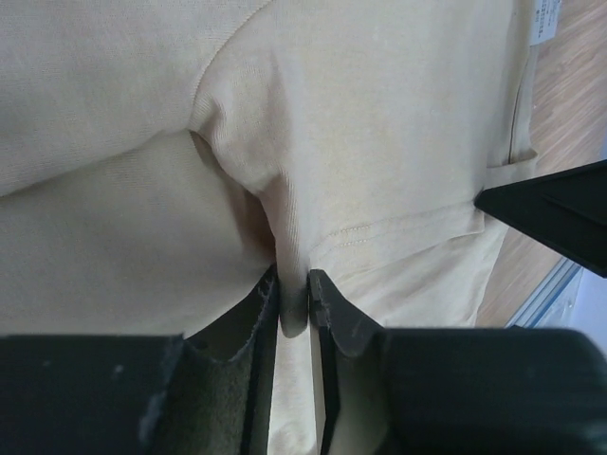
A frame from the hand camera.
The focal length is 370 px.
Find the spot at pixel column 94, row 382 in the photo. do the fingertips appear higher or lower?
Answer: In the photo, the fingertips appear higher than the spot at pixel column 94, row 382.
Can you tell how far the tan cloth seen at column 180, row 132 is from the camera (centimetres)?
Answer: Estimated at 11.2cm.
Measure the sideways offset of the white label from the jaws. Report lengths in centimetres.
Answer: Close to 14.9cm to the right.
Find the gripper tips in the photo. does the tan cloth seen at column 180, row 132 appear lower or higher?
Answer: The tan cloth seen at column 180, row 132 is higher in the photo.
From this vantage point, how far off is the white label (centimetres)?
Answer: Roughly 22.2cm from the viewpoint.
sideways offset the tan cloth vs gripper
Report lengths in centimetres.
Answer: About 3.4cm to the left.
